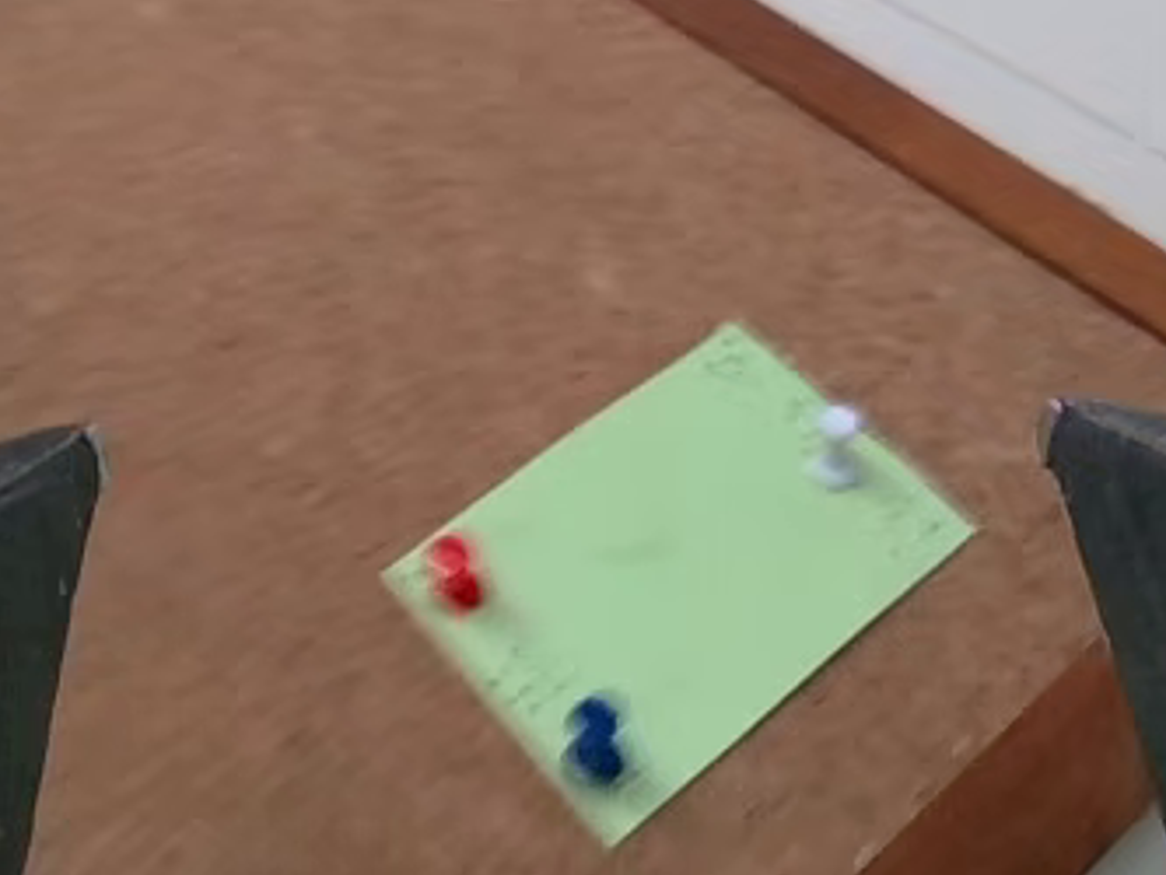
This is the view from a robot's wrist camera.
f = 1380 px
the pinned green note real width:
70 millimeters
depth reading for the pinned green note:
201 millimeters
